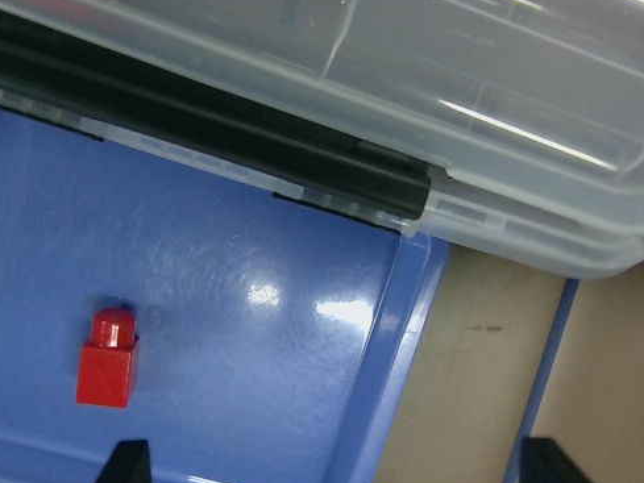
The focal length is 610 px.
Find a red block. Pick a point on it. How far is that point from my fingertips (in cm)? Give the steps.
Where the fingertips would meet: pixel (337, 447), depth ≈ 16.0 cm
Red block: pixel (107, 357), depth ≈ 37.8 cm
Ahead = object depth - fingertip depth = 37.8 - 16.0 = 21.8 cm
Right of the fingertips ≈ -12.7 cm
Down from the fingertips ≈ 2.3 cm
Distance = sqrt(ahead^2 + right^2 + down^2) = sqrt(21.8^2 + (-12.7)^2 + 2.3^2) = 25.3 cm
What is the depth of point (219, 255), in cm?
40.4
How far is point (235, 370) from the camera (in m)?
0.415
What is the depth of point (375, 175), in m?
0.226
